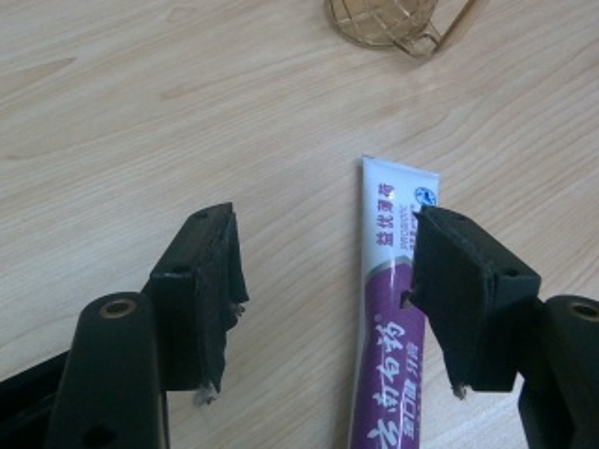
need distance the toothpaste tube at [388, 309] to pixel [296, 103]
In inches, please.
My estimate is 5.4 in.
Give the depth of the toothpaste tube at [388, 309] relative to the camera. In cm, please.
Somewhere near 18.2 cm.
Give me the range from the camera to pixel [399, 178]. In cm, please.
It's about 22.3 cm away.
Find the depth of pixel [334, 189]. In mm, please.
That's 229 mm.
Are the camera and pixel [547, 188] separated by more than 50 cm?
No.
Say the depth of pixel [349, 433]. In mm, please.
It's about 184 mm away.
